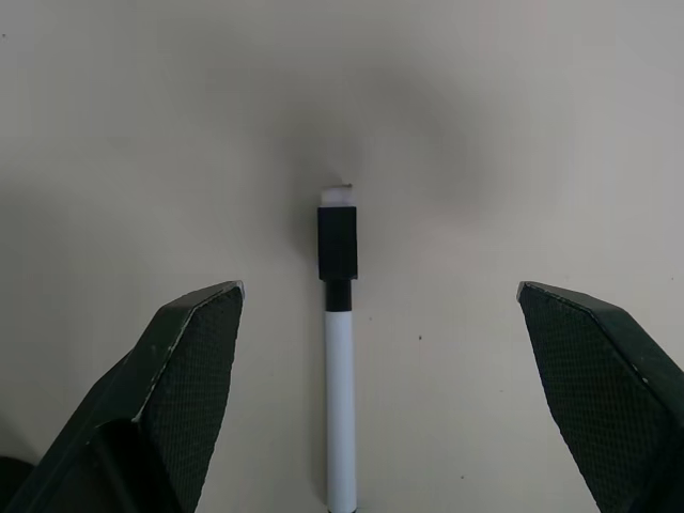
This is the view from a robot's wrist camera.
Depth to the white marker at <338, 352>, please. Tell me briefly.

0.140m, roughly.

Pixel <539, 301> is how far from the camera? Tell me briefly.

About 0.092m from the camera.

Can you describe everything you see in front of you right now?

I see a white marker with a black cap lying on a plain, pale surface marked with a few small dark specks. My two dark, textured gripper fingers are open on either side of it. Soft shadows fall across the surface.

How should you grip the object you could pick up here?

Pinch it gently across its narrow body.

